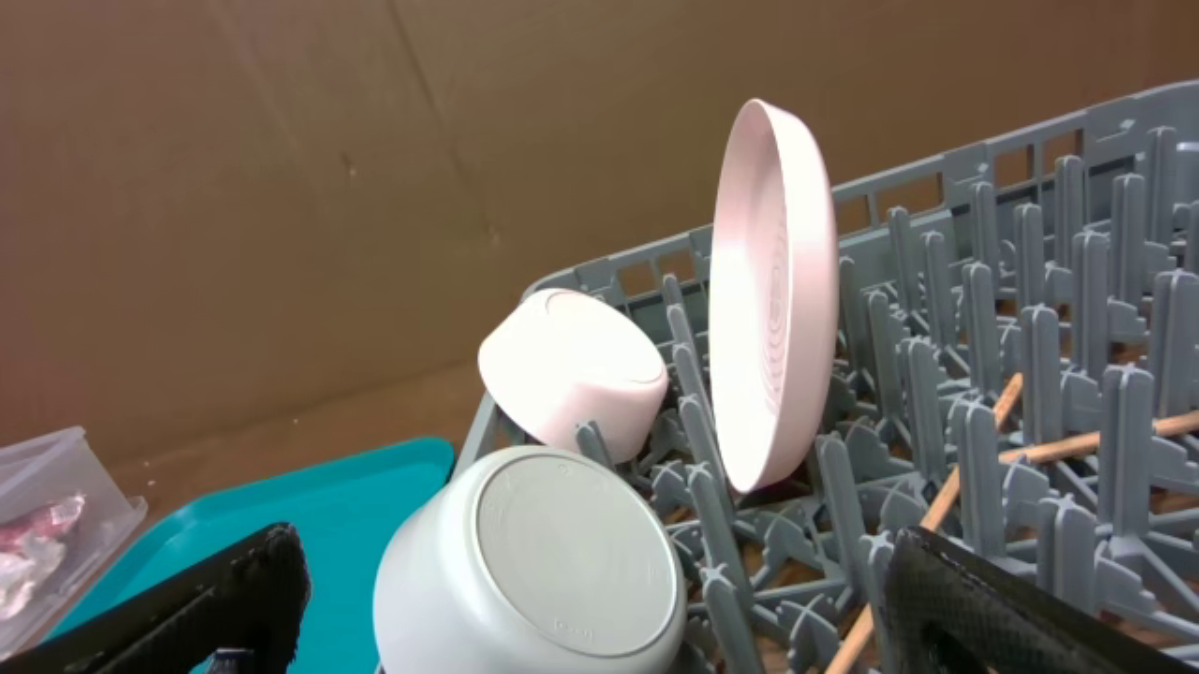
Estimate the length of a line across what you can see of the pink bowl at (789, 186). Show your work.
Actual size ≈ 15.3 cm
Edge pixels: (773, 107), (773, 482)
Apparent size = 482 - 107 = 375 px
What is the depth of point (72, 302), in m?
0.663
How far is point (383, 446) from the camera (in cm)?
55.5
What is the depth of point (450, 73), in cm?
53.5
